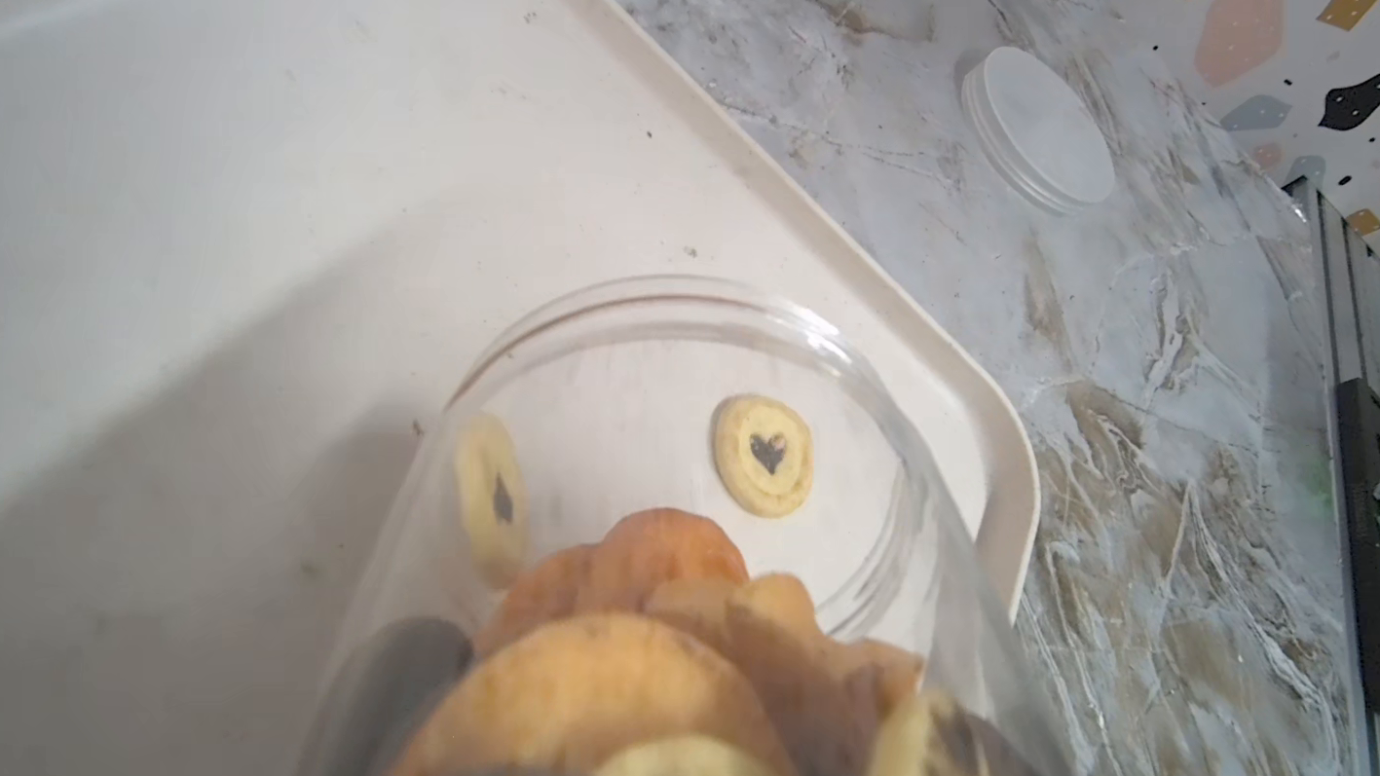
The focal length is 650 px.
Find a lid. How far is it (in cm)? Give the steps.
Location: (1036, 129)
Opposite edges: (979, 65), (1097, 202)
Span in pixels = sqrt((1097 - 979)**2 + (202 - 65)**2) = 181 px
Real span ~ 8.5 cm
Depth = focal length * real span / span in pixels = 650 * 8.5 / 181 = 30.5 cm
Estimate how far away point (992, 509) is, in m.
0.210
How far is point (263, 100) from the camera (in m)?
0.150
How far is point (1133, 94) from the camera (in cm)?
41.7
